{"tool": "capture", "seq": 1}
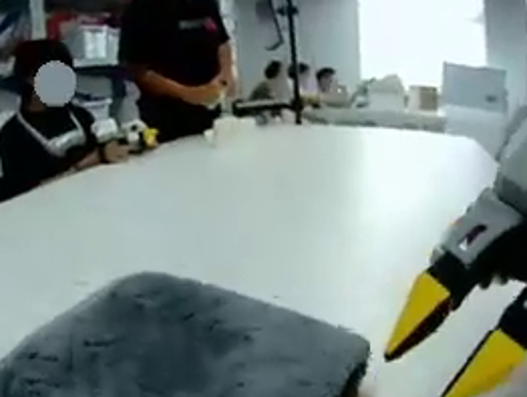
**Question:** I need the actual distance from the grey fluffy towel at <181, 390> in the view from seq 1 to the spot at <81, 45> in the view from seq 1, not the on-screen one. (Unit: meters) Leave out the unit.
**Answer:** 3.03

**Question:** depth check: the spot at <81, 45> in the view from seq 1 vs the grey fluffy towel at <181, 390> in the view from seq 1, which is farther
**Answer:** spot at <81, 45> in the view from seq 1

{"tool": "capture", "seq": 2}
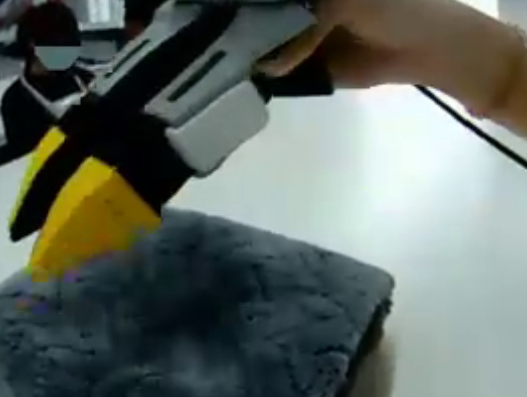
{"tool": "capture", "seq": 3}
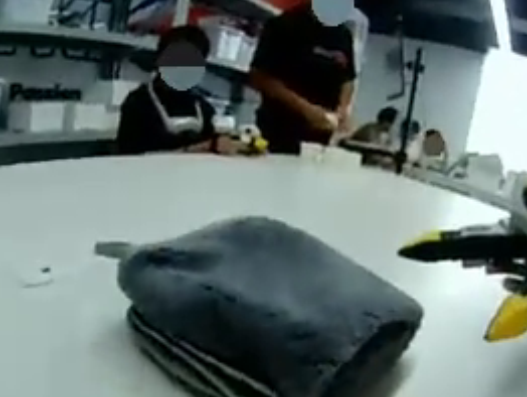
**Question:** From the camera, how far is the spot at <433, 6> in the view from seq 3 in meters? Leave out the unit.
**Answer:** 4.64

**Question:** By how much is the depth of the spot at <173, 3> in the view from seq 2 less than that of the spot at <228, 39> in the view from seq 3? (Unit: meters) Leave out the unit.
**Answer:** 2.86

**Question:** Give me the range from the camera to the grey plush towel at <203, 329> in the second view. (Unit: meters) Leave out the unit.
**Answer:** 0.17

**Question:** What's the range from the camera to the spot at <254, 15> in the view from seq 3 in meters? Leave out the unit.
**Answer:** 3.55

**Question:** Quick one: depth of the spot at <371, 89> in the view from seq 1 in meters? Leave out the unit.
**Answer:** 3.50

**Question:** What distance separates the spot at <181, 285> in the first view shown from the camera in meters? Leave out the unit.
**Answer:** 0.28

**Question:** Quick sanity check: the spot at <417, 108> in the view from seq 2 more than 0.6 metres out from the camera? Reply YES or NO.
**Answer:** YES

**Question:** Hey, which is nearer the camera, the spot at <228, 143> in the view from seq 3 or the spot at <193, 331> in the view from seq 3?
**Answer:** spot at <193, 331> in the view from seq 3

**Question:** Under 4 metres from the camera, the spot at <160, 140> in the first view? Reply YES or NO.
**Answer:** YES

